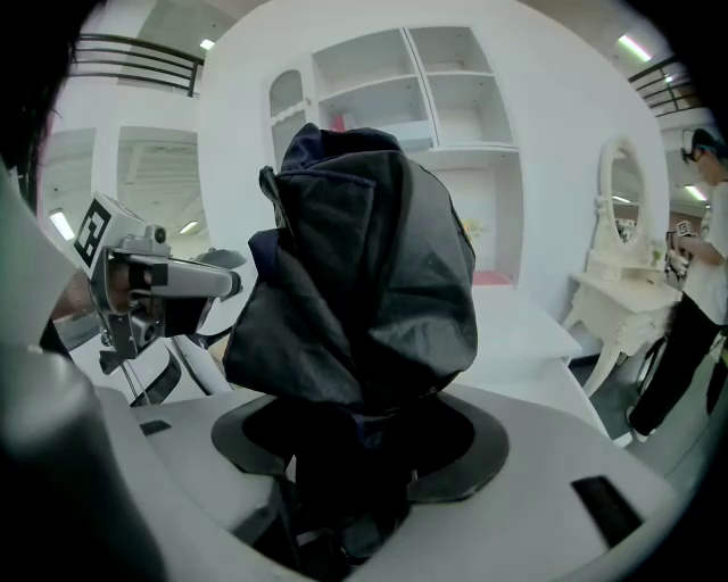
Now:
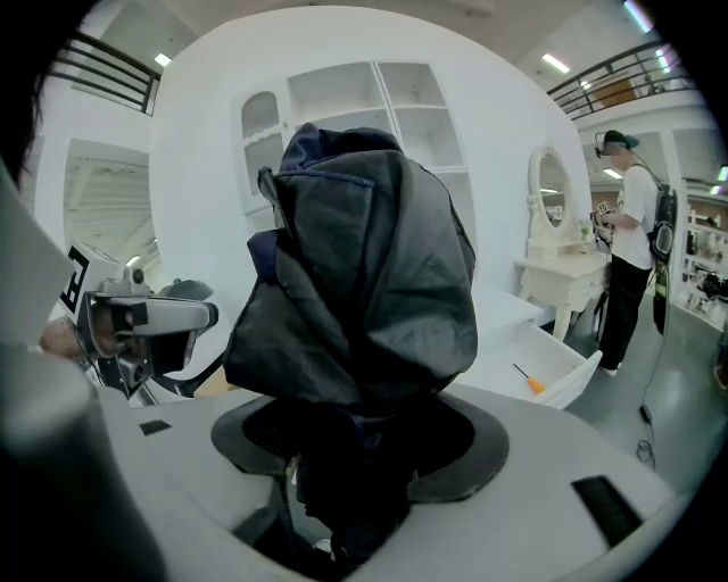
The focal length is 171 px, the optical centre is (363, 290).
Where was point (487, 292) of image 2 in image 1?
[526, 306]
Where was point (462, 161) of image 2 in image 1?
[512, 139]
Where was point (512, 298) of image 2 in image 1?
[553, 323]
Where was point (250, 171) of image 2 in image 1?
[276, 151]
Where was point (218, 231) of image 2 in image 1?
[255, 206]
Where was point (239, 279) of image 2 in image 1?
hidden
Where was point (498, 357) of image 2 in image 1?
[506, 393]
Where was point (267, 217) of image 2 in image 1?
hidden
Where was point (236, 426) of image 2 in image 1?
on the gripper
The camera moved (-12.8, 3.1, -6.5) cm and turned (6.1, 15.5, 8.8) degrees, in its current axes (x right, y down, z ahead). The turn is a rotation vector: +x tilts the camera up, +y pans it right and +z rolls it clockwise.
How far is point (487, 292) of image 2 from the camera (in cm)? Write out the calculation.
Same point in image 1: (526, 306)
Lens distortion: too large to triangulate
Depth ≈ 62.2 cm
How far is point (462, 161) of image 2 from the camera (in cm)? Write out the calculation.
Same point in image 1: (512, 139)
Lens distortion: too large to triangulate
Depth ≈ 58.1 cm
